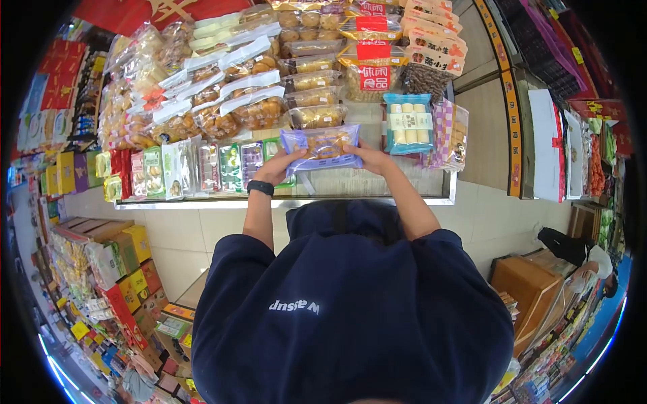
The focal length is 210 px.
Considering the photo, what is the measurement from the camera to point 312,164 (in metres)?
0.48

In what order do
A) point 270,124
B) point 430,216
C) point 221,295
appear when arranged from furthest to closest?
point 270,124 > point 430,216 > point 221,295

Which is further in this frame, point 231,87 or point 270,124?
point 270,124

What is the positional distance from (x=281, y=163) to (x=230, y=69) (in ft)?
1.28

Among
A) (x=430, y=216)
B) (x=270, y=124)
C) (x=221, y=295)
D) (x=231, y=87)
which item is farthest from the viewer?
(x=270, y=124)

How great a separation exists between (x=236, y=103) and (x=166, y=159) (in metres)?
0.33

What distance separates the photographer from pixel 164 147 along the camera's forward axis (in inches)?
20.85

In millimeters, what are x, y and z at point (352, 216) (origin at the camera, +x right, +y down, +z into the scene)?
(69, 21, 449)

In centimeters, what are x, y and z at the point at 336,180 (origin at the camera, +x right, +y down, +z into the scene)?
(5.2, -8.9, 68.7)

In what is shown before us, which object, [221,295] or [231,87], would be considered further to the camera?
[231,87]

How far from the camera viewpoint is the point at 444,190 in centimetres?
66.7

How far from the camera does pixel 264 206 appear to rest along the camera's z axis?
1.489 ft

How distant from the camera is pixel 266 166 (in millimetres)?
476

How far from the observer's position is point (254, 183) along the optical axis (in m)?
0.47

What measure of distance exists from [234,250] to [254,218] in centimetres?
10.4

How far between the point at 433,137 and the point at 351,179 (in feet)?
1.01

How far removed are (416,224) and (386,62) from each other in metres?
0.42

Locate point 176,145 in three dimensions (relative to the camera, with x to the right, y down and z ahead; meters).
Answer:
(-0.475, -0.202, 0.533)

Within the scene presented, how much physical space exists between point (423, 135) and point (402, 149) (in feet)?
0.27

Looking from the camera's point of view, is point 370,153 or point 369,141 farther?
point 369,141

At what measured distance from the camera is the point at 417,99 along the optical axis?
50.1 cm

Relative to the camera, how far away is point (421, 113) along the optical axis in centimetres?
49.6

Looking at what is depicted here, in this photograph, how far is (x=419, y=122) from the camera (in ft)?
1.66
